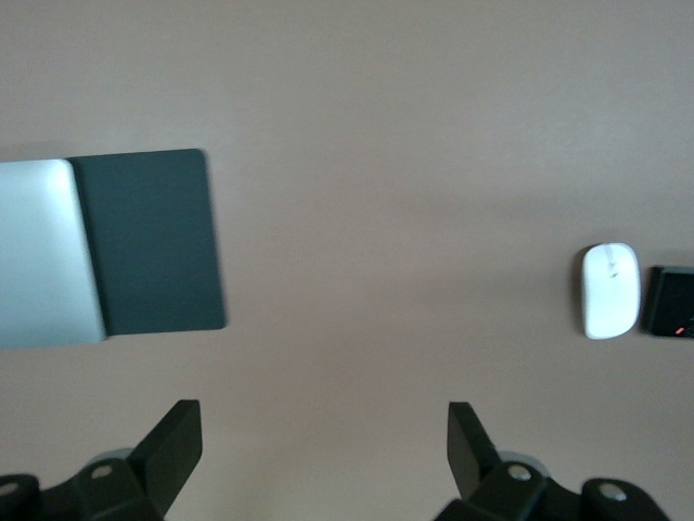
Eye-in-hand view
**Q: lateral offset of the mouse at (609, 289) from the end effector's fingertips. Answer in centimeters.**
right by 30.2 cm

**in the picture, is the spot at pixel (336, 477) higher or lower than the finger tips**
lower

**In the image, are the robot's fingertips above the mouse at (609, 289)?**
no

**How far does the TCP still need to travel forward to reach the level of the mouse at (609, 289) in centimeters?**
about 30.7 cm

